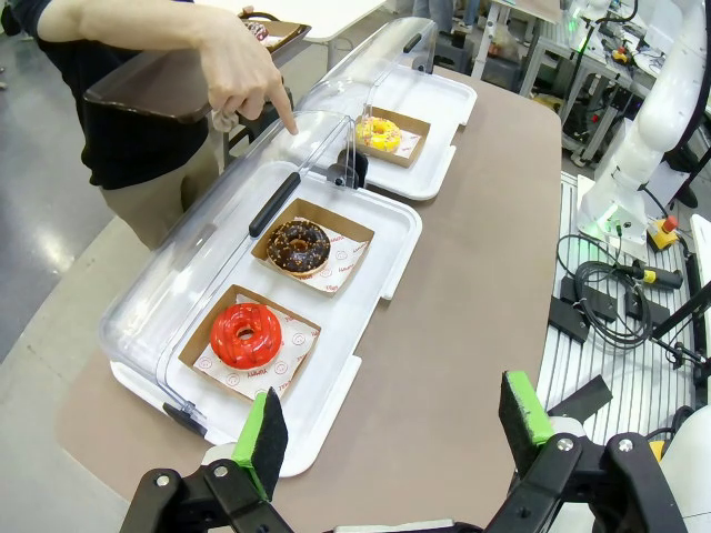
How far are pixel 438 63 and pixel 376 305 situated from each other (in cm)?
240.9

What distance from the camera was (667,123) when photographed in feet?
2.10

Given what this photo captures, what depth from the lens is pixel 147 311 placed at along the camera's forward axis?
363 mm

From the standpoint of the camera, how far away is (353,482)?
1.439ft

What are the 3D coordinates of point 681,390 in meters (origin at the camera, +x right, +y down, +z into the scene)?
(0.757, 0.274, 0.676)

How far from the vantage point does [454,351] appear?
1.795 ft

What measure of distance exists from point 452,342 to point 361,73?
443mm

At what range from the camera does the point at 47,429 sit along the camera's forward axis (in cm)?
115.7

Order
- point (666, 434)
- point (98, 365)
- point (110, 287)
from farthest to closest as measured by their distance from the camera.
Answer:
point (110, 287)
point (666, 434)
point (98, 365)

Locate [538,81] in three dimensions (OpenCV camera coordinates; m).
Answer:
(1.378, -1.421, 2.555)

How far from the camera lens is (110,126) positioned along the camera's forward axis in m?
0.63

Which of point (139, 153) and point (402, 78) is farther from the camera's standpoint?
point (402, 78)

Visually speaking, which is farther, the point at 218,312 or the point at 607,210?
the point at 607,210

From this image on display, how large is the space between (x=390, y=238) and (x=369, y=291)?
106 mm

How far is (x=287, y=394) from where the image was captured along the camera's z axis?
1.583ft

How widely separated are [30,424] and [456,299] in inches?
65.08

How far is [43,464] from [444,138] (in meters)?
1.74

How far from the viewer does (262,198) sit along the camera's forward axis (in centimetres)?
42.2

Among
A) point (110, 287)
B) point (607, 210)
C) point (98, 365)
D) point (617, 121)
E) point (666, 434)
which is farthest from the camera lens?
point (617, 121)

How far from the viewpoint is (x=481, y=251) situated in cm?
65.2

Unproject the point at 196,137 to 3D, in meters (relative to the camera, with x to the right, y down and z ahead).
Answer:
(-0.364, -0.311, 0.846)

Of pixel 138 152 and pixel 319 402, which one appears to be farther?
pixel 138 152

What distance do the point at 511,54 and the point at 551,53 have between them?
95.0cm
